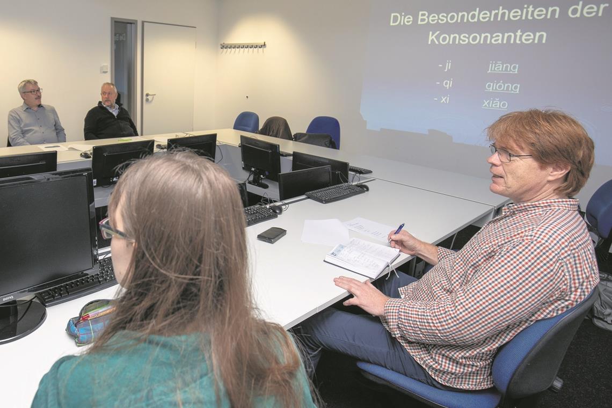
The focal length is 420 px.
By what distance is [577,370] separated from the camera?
225 cm

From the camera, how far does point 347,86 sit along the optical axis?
5.78m

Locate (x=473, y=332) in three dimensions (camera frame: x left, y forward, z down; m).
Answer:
(-0.49, 1.23, 0.38)

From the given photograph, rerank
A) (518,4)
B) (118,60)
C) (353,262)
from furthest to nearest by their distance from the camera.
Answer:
(118,60)
(518,4)
(353,262)

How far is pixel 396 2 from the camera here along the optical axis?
510 cm

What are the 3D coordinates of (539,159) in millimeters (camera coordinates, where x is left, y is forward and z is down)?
(-749, 1339, -144)

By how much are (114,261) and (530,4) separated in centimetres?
477

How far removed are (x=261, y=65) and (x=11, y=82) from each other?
136 inches

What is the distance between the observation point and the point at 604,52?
3.77 meters

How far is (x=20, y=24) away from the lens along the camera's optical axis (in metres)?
5.32

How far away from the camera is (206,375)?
0.58 m

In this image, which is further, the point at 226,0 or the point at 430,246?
the point at 226,0

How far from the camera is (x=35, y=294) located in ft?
4.33

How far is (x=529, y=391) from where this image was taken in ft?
4.00

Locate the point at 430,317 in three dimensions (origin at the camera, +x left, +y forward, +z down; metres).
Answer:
(-0.39, 1.31, 0.35)

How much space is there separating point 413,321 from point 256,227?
93 centimetres

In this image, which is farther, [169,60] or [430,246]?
[169,60]

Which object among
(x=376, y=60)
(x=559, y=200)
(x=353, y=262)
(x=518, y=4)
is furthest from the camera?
(x=376, y=60)

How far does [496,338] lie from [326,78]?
5220 mm

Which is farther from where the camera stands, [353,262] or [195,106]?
[195,106]

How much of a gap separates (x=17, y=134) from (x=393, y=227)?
4.16 metres

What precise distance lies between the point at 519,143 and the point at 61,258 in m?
1.48

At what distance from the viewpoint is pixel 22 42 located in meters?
5.39
